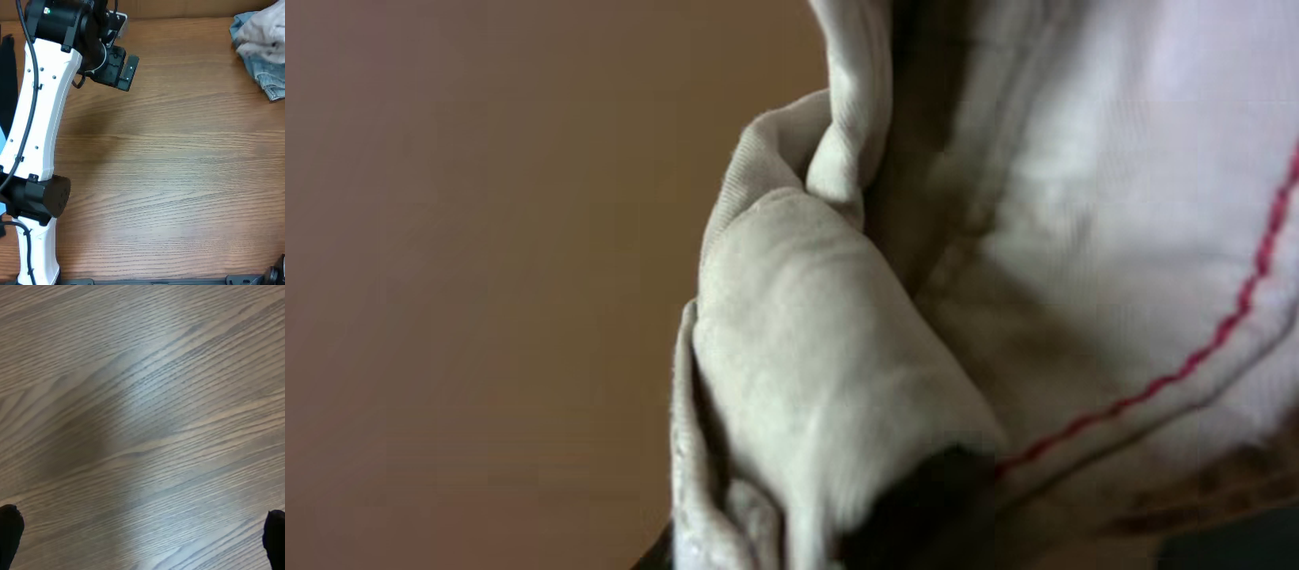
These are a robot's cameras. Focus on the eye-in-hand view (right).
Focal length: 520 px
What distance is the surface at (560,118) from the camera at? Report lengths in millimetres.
280 millimetres
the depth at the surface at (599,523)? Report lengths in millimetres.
331 millimetres
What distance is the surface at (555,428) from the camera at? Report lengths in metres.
0.300 metres
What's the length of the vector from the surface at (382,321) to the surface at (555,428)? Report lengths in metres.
0.111 metres
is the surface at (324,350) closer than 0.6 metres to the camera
Yep
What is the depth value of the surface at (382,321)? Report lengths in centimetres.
28.3 centimetres
